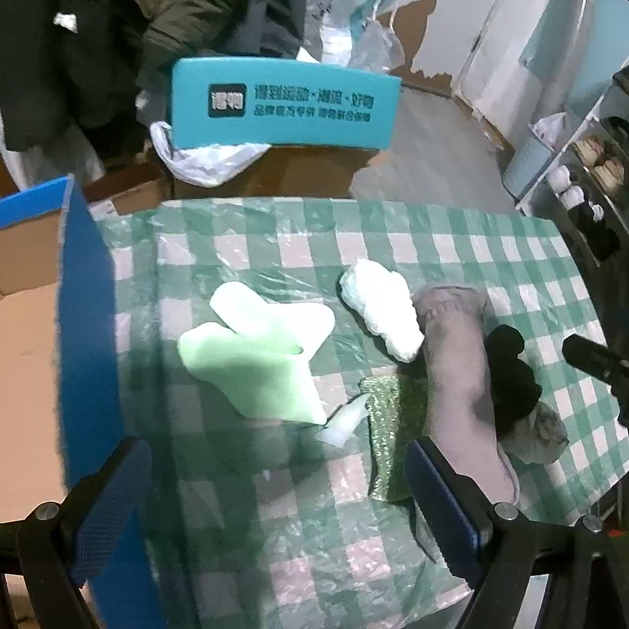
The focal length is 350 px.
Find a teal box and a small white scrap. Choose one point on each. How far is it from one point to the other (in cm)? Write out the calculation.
Teal box: pixel (222, 99), depth: about 37.6 cm
Small white scrap: pixel (376, 292), depth: about 27.9 cm
Gap across the image: about 32.5 cm
Depth gap = 37.6 - 27.9 = 9.7 cm
Total distance = sqrt(gap across the image^2 + depth gap^2) = sqrt(32.5^2 + 9.7^2) = 33.9 cm
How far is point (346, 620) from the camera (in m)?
0.191
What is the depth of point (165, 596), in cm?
18.5
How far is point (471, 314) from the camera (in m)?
0.255
